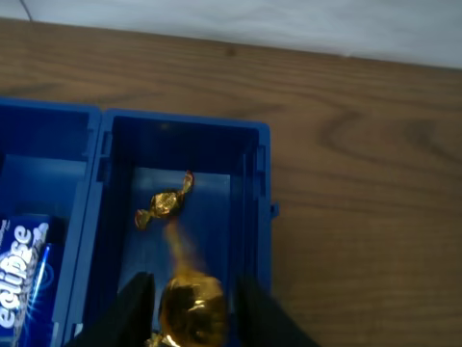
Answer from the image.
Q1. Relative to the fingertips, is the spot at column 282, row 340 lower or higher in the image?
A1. lower

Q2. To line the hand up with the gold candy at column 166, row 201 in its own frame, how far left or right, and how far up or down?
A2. 2.7 cm to the left, 5.9 cm down

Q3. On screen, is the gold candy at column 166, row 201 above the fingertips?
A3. yes

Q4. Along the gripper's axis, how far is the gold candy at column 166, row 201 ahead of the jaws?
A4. 13.2 cm

